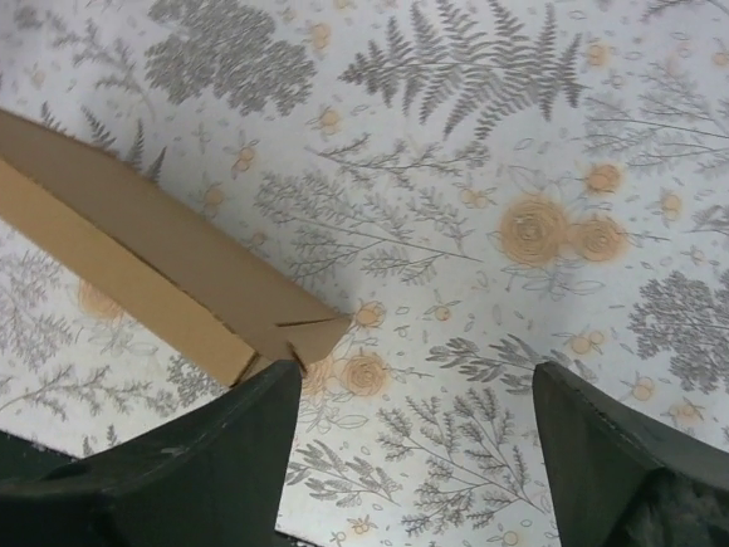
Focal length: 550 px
In the picture, is moving to the floral cloth @ (x=611, y=187) from the centre a move towards or away from the right edge? Format: JSON -> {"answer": "towards"}
Would the centre of the photo get closer to the floral cloth @ (x=611, y=187) if the floral cloth @ (x=611, y=187) were nudged slightly rightward? Format: JSON -> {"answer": "no"}
